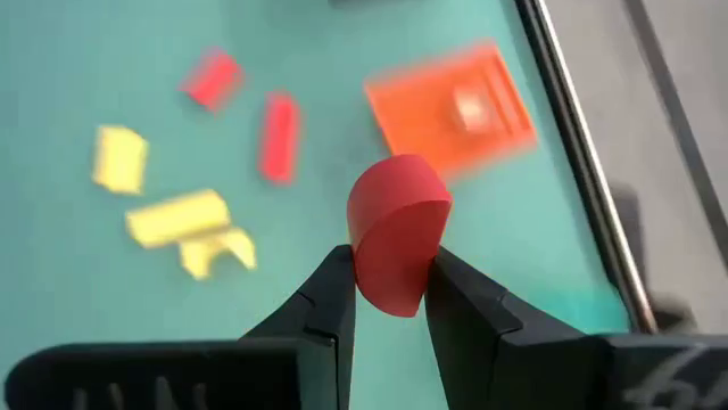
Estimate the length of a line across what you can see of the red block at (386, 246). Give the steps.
True size ≈ 4.0 cm
Endpoints: (369, 300), (415, 155)
Apparent size = √((415 − 369)² + (300 − 155)²) = 152 px
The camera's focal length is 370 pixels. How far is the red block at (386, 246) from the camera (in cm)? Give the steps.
Distance = focal length × true size / apparent size = 370 × 4.0 / 152 = 9.7 cm
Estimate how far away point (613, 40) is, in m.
1.431
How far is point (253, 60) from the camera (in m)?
0.422
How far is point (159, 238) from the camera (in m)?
0.377
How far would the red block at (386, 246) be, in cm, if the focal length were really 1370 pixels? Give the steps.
Distance = focal length × true size / apparent size = 1370 × 4.0 / 152 = 36.1 cm
